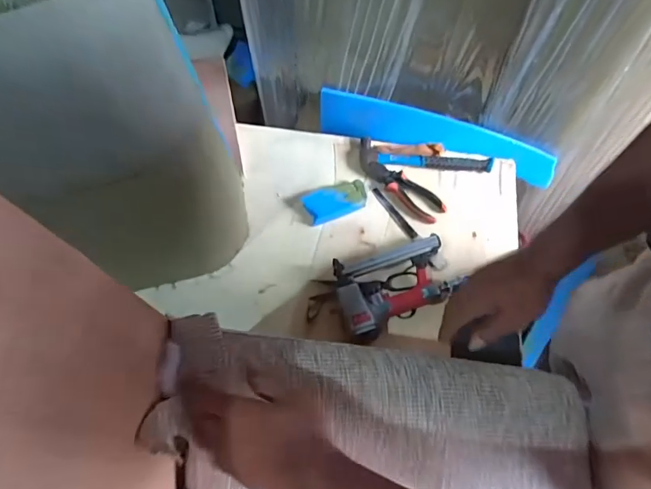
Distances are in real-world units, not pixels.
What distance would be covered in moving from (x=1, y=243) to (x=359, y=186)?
0.623 m

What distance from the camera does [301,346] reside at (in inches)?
20.45

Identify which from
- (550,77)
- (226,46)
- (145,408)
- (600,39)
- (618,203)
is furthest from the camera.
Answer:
(226,46)

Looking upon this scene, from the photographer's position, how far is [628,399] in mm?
523

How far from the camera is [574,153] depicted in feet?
2.835

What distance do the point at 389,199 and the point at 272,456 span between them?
1.839ft

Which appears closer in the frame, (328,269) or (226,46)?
(328,269)

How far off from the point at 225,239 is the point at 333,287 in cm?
21.1

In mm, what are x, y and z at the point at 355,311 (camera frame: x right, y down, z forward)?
(48, 106, 695)

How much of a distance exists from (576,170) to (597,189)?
547mm

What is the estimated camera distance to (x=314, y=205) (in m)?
0.824

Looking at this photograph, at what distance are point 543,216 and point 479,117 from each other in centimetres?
29.2

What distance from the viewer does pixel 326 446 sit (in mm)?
378

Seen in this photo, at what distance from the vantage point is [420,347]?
0.705 meters

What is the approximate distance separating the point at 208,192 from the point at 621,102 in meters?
0.742

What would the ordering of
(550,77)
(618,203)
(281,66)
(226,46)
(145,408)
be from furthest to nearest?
(226,46) → (281,66) → (550,77) → (145,408) → (618,203)

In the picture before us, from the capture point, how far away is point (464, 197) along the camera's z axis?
0.862 meters

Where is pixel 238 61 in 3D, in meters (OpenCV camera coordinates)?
(-0.257, -0.547, 1.320)

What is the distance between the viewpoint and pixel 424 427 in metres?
0.490

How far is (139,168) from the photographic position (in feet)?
1.823

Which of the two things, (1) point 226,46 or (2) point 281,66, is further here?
(1) point 226,46

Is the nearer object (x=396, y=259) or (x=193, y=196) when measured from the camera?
(x=193, y=196)

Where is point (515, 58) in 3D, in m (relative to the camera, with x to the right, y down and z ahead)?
(0.340, -0.332, 0.758)
